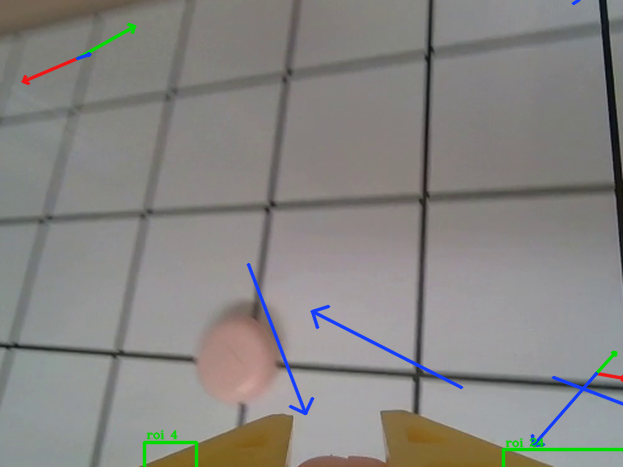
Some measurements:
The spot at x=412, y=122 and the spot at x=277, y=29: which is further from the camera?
The spot at x=277, y=29
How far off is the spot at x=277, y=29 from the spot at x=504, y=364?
28.3 centimetres
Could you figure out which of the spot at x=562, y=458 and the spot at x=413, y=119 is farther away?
The spot at x=413, y=119
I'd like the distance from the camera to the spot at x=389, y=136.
30.9 centimetres
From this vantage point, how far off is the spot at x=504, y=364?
24.0 centimetres
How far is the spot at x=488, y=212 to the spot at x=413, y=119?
7.8 centimetres
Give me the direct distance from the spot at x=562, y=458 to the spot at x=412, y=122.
20.0 centimetres
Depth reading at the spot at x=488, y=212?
27.0 centimetres
